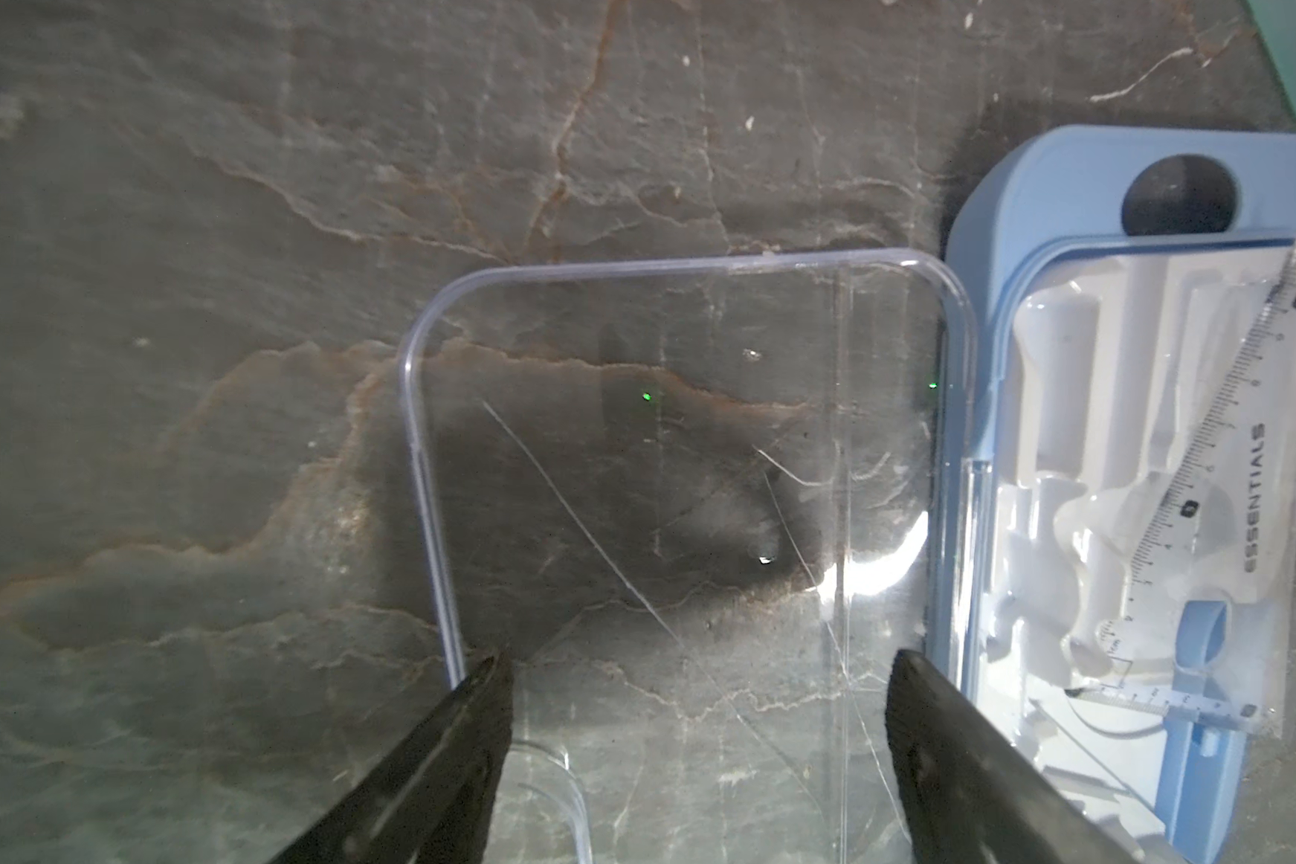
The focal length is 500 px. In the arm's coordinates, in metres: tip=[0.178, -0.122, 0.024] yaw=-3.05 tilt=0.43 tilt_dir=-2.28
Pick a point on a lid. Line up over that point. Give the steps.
Lid: at (690, 491)
Where the gripper would land: (680, 646)
Error right in the picture ≈ 0.002 m
Error up in the picture ≈ 0.033 m
Picture right, in the arm's axes = (cos(yaw), sin(yaw)) = (cos(-3.05), sin(-3.05)) = (-0.996, -0.091)
Picture up, in the arm's axes = (-sin(yaw), cos(yaw)) = (0.091, -0.996)
Move = error right · picture right + error up · picture up = 0.002 · (-0.996, -0.091) + 0.033 · (0.091, -0.996) = (0.001, -0.033) m
Target = tip + move = (0.178, -0.122) + (0.001, -0.033) = (0.179, -0.155) m
Distance to move = √(0.001² + (-0.033)²) = 0.033 m
Lined up already (within 0.02 m)? 0.033 ≥ 0.02, so no
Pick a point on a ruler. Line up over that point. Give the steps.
Ruler: at (1166, 640)
Where the gripper would land: (680, 646)
Error right in the picture ≈ 0.120 m
Error up in the picture ≈ -0.010 m
Picture right, in the arm's axes = (cos(yaw), sin(yaw)) = (cos(-3.05), sin(-3.05)) = (-0.996, -0.091)
Picture up, in the arm's axes = (-sin(yaw), cos(yaw)) = (0.091, -0.996)
Move = error right · picture right + error up · picture up = 0.120 · (-0.996, -0.091) + (-0.010) · (0.091, -0.996) = (-0.120, -0.001) m
Target = tip + move = (0.178, -0.122) + (-0.120, -0.001) = (0.058, -0.123) m
Distance to move = √((-0.120)² + (-0.001)²) = 0.120 m
Lined up already (within 0.02 m)? 0.120 ≥ 0.02, so no
